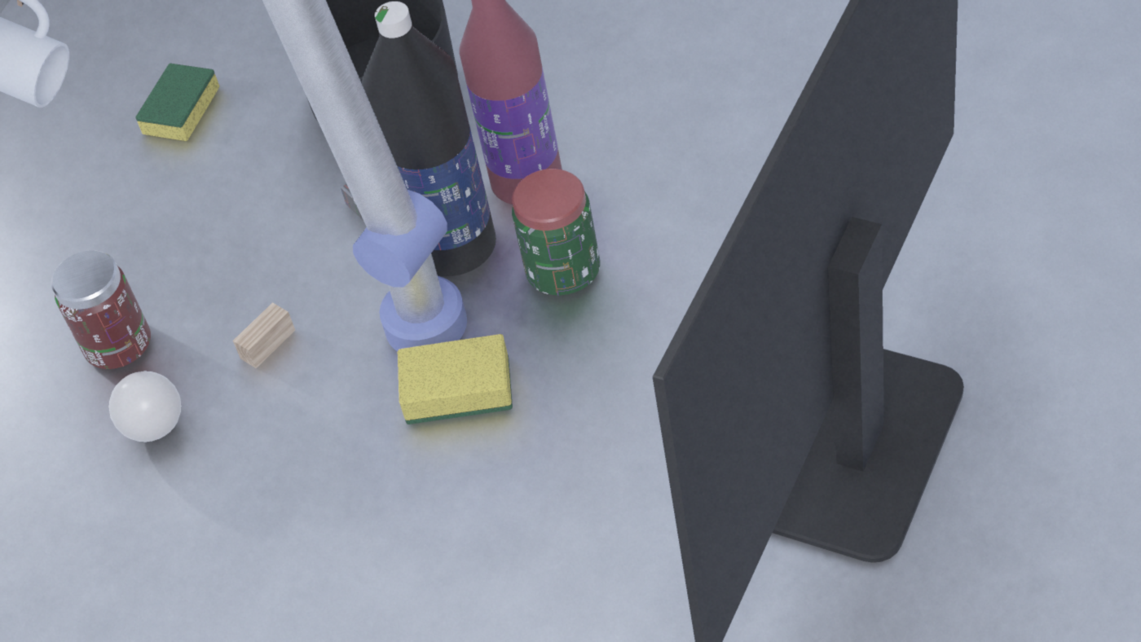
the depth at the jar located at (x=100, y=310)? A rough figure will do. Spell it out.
one hundred eighty-five centimetres
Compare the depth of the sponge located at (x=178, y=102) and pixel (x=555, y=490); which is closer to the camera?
pixel (x=555, y=490)
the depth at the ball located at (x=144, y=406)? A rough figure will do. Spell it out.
one hundred eighty-one centimetres
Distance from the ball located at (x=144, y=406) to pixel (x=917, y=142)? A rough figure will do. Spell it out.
seventy-five centimetres
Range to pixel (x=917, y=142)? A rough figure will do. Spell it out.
one hundred seventy centimetres
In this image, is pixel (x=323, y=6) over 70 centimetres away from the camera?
yes
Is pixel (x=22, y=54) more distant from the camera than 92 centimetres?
yes
